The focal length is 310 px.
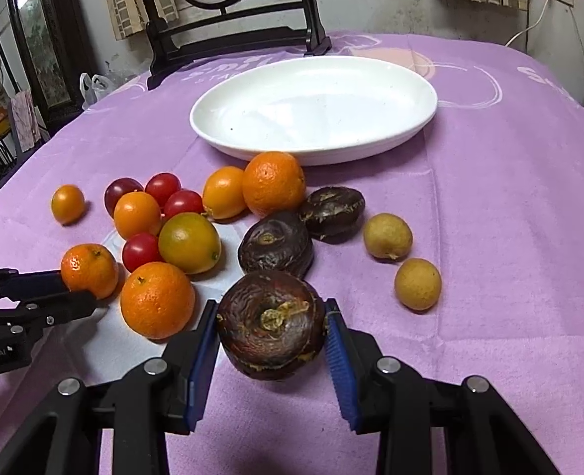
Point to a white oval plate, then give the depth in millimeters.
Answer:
(312,109), 314 millimeters

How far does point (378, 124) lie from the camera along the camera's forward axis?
0.275 meters

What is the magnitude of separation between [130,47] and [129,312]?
1619 millimetres

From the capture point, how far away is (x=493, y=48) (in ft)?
1.337

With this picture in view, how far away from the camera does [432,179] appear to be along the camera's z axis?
0.709ft

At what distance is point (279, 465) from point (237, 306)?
7.6cm

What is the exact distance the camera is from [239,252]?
0.178 metres

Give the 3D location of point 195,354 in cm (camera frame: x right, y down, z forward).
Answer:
(-2.8, 3.5, 8.2)

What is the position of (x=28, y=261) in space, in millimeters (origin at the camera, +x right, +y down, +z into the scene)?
(-268, 27, 226)

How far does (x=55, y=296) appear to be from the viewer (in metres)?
0.138

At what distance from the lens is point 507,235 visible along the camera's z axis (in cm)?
16.5

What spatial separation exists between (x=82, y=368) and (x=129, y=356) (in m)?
0.038

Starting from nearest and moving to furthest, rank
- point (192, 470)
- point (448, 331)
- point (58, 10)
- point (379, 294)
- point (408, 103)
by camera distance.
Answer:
point (192, 470) → point (448, 331) → point (379, 294) → point (408, 103) → point (58, 10)

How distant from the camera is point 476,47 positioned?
41.0cm

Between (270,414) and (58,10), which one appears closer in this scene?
(270,414)

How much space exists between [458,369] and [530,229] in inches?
4.48

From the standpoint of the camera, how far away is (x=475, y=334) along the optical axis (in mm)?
131

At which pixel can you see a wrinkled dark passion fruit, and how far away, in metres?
(271,325), 0.104 metres

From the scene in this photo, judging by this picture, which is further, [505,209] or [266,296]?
[505,209]
